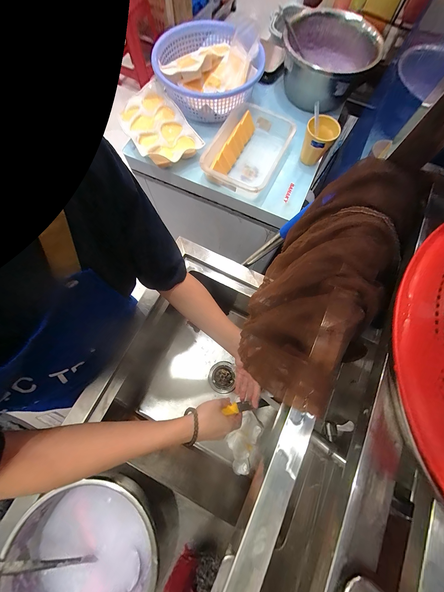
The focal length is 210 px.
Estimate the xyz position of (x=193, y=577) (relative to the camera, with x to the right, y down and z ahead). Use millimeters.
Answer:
(-56, 546, 405)

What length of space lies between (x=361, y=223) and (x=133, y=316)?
545 mm

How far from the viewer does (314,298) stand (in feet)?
0.588

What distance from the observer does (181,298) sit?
16.19 inches

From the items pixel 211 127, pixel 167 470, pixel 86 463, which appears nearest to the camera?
pixel 86 463

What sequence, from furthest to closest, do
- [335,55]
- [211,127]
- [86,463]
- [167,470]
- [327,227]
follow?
[335,55] > [211,127] > [167,470] > [86,463] > [327,227]

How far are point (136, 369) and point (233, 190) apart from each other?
69.5 centimetres

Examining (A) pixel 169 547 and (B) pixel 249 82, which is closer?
(A) pixel 169 547

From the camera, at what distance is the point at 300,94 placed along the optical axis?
0.622m

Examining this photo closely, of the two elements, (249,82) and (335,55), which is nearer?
(249,82)

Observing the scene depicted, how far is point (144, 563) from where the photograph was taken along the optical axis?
1.353 ft

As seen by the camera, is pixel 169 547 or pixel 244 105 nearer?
pixel 169 547

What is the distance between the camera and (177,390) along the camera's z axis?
0.757 m

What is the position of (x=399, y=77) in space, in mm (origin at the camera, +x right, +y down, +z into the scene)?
(474, -584, 558)

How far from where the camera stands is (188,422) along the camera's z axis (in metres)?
0.326

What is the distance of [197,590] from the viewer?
1.282 feet

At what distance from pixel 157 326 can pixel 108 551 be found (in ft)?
1.858

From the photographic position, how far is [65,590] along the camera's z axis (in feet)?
1.332

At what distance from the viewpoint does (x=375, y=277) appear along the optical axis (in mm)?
171

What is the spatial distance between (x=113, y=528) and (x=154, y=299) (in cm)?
50.2

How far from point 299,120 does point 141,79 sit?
5.787 ft

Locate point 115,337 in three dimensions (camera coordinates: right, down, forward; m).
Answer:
(-0.287, 0.112, 0.561)

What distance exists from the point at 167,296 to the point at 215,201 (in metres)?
0.357
